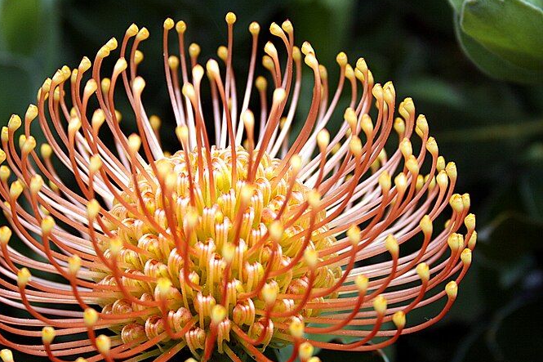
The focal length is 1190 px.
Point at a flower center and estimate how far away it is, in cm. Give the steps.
Position in the image: (219, 245)
Edges: (106, 245), (331, 243)
Size in the image = sqrt((331 - 106)**2 + (245 - 243)**2) = 225 px
Actual size ~ 4.5 cm
Distance = focal length * actual size / size in the image = 1190 * 4.5 / 225 = 23.8 cm
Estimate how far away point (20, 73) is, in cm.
33.3
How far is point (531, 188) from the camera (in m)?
0.329
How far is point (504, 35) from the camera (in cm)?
26.5
